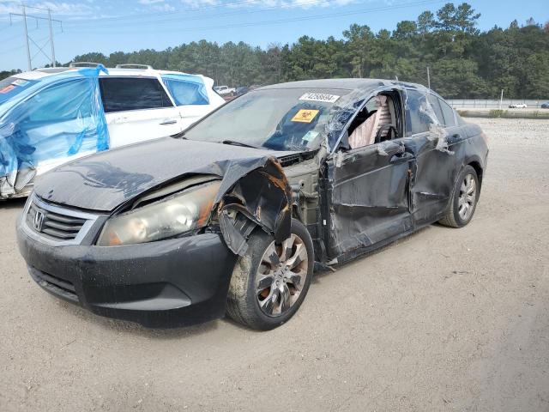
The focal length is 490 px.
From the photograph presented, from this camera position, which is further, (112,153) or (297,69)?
(297,69)

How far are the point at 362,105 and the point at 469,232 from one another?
2.39 metres

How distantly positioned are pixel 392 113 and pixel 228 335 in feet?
8.62

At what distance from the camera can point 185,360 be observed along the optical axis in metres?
3.01

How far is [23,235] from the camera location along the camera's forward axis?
125 inches

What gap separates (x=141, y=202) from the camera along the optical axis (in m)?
2.85

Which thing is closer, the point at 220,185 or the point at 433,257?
the point at 220,185

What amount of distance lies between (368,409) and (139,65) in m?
7.02

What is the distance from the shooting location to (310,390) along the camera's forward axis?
2729 millimetres

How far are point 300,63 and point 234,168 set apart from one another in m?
74.4

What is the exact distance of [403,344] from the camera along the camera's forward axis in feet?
10.5

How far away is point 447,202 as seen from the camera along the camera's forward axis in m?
5.17

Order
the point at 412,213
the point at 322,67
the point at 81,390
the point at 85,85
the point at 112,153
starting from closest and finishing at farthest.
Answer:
1. the point at 81,390
2. the point at 112,153
3. the point at 412,213
4. the point at 85,85
5. the point at 322,67

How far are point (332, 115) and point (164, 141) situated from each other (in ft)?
4.88

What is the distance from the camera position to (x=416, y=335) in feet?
10.9

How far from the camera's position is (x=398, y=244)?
5.13 metres

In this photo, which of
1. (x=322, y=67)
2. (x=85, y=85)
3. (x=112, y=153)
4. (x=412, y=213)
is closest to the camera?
(x=112, y=153)

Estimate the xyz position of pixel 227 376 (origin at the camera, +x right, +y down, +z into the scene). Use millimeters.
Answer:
(-273, 995, 2855)

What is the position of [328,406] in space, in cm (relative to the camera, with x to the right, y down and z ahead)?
(29, 107, 260)

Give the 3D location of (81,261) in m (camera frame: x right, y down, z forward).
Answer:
(-1.08, 0.31, 2.73)

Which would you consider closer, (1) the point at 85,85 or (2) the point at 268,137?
(2) the point at 268,137

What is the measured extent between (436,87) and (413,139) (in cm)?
6867

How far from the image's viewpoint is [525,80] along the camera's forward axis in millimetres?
69688
